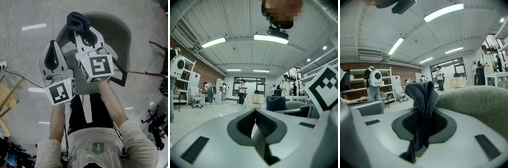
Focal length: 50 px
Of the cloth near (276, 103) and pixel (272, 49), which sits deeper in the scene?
Pixel (272, 49)
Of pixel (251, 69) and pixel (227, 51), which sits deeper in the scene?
Pixel (251, 69)
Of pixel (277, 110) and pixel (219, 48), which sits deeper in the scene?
Pixel (219, 48)
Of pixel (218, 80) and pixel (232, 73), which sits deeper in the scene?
Pixel (232, 73)
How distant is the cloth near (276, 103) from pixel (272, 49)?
2.63 m
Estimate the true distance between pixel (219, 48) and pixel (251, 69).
2.81 m
